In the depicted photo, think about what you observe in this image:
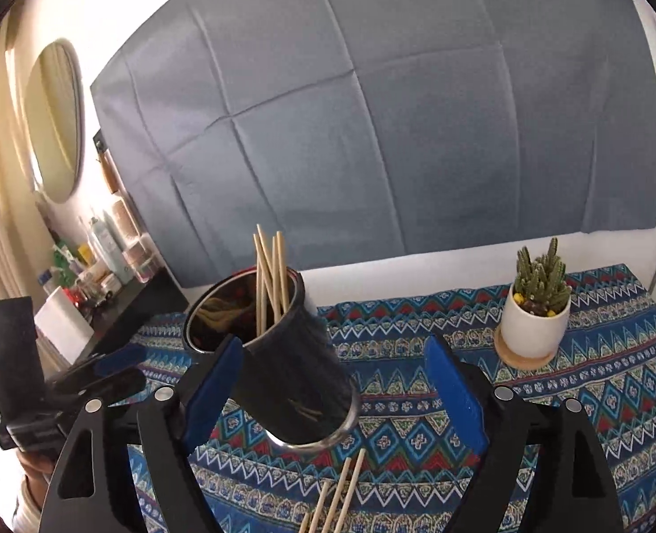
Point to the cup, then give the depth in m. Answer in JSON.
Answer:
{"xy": [286, 362], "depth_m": 0.178}

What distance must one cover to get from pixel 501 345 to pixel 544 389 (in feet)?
0.247

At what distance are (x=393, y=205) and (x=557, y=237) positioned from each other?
303 mm

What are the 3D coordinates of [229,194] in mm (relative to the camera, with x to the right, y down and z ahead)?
(-177, -129, 461)

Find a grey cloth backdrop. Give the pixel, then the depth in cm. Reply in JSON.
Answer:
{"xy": [376, 126], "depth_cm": 33.8}

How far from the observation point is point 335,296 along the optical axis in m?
0.468

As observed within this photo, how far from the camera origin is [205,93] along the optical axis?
35.7 cm

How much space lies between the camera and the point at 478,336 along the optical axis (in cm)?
28.2

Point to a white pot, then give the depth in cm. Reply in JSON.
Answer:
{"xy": [537, 322], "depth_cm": 19.1}

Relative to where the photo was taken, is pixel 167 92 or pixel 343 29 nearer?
pixel 343 29

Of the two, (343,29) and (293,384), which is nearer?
(293,384)

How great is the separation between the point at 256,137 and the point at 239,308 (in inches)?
11.07

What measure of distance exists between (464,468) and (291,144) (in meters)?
0.452

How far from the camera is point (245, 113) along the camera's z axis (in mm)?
366

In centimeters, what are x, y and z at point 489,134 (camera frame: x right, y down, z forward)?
(22.1, -18.2, 29.8)

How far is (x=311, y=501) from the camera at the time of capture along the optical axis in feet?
0.604

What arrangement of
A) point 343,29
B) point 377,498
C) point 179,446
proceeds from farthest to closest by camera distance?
1. point 343,29
2. point 377,498
3. point 179,446

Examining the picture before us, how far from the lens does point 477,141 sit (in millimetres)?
309

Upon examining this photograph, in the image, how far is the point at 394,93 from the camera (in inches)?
12.01

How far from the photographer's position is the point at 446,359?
0.289ft
